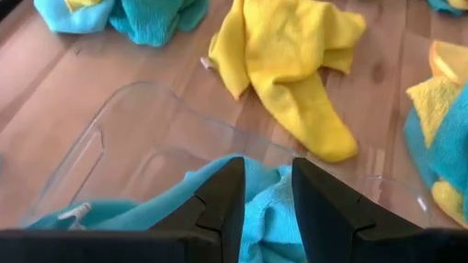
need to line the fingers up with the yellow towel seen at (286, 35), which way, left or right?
right
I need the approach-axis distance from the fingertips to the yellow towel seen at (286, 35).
28.1 cm
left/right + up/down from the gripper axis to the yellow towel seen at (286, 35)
right 4.0 cm, up 3.0 cm
